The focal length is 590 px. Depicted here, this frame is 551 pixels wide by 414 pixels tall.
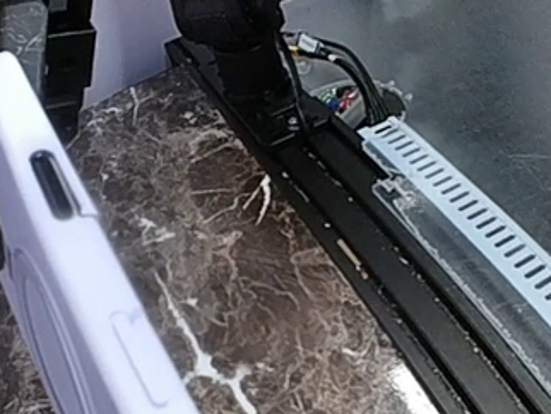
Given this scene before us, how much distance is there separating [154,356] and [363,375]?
27.1 cm

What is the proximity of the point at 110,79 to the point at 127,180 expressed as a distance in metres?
0.262

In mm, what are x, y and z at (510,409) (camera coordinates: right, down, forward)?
(136, 111, 302)

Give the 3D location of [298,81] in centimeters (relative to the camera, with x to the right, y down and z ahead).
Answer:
(2.3, -12.2, 56.1)

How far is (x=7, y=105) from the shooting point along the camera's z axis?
119 millimetres

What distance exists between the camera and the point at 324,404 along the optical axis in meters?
0.331

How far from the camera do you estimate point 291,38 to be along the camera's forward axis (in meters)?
0.635

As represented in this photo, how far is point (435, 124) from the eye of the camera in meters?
0.500

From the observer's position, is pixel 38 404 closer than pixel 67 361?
No

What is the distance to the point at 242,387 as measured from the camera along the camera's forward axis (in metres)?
0.352

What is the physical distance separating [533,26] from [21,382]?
0.613 m

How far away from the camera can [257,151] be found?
0.528 meters

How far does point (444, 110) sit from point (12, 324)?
1.356 ft

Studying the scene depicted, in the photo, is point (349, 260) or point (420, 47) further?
point (420, 47)

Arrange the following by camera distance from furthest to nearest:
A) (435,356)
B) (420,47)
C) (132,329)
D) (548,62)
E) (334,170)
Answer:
(420,47), (548,62), (334,170), (435,356), (132,329)

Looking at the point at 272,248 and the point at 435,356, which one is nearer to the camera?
the point at 435,356

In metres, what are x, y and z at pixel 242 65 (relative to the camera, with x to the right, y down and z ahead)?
(-0.030, -0.132, 0.541)

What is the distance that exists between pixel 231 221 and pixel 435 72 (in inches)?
10.18

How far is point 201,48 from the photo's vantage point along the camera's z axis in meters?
0.701

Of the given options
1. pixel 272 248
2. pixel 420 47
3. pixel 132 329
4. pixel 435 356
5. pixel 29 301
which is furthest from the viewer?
pixel 420 47

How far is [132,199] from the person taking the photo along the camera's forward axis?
0.516 metres

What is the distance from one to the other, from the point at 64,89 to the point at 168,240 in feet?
0.879

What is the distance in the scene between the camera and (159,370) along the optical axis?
90 mm
